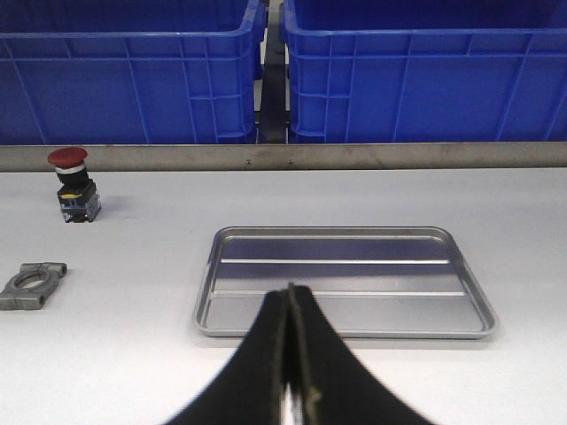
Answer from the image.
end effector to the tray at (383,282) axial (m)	0.243
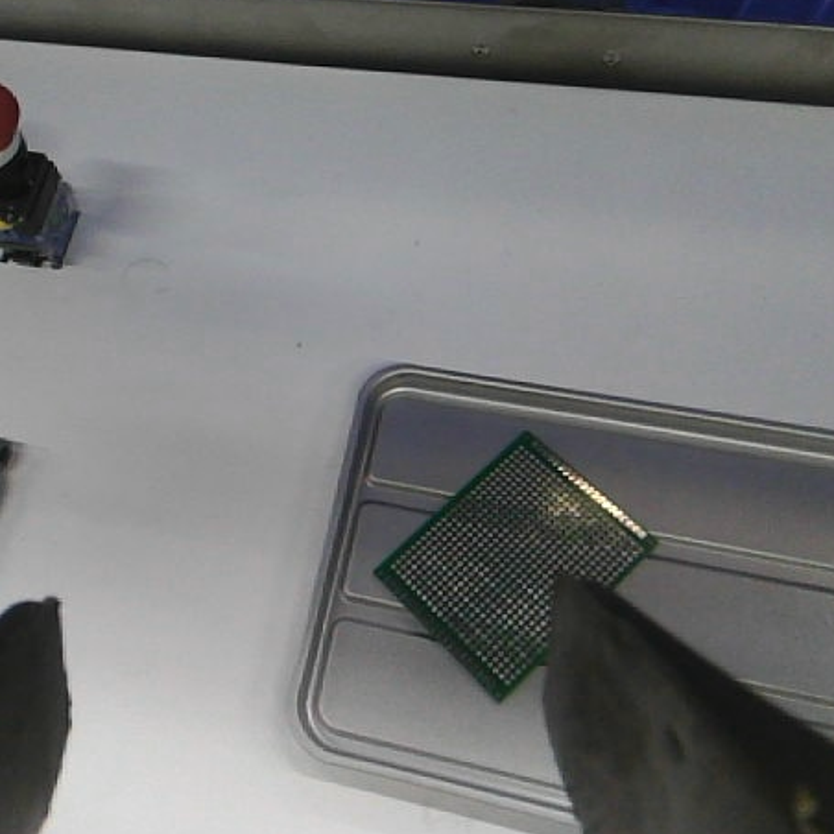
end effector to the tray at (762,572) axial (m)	0.174
